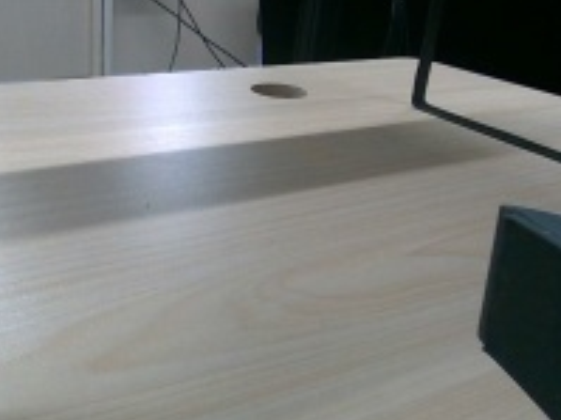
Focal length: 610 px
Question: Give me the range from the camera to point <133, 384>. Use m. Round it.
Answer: 0.23 m.

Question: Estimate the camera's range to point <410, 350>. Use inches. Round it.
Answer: 11 in.

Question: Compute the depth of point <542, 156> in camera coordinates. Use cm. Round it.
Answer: 56 cm.

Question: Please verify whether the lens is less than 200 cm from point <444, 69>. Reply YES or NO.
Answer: YES.

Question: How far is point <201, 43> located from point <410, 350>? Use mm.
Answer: 1659 mm.

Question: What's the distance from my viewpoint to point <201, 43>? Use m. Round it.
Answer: 1.81 m.

